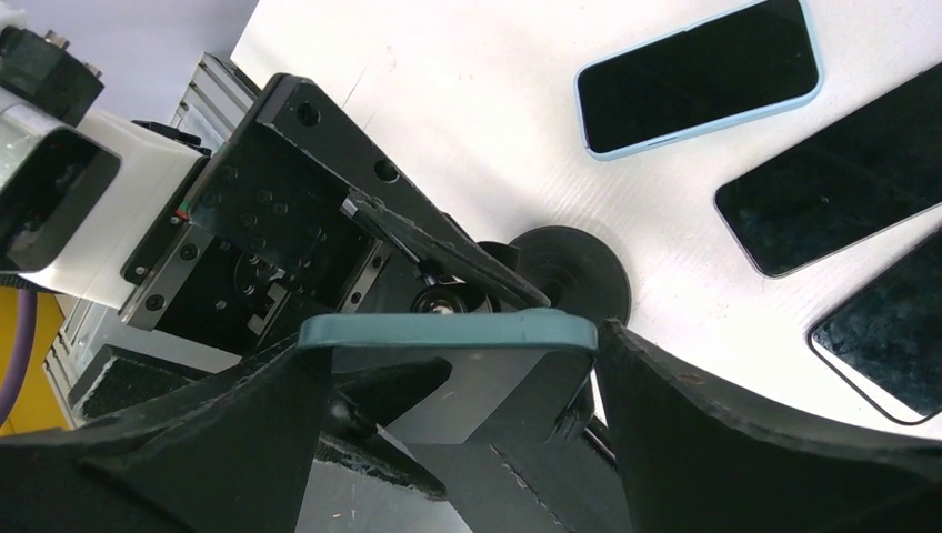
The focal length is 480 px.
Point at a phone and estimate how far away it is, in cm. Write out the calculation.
Location: (724, 72)
Edge pixels: (681, 30), (710, 130)
Size in the image = sqrt((710 - 681)**2 + (130 - 30)**2) = 104 px
Actual size ~ 7.6 cm
Depth = focal length * actual size / size in the image = 480 * 7.6 / 104 = 35.1 cm
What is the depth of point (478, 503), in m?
0.39
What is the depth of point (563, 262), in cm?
36.2
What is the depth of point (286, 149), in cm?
17.2
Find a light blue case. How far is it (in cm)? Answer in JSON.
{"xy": [795, 102], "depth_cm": 30.5}
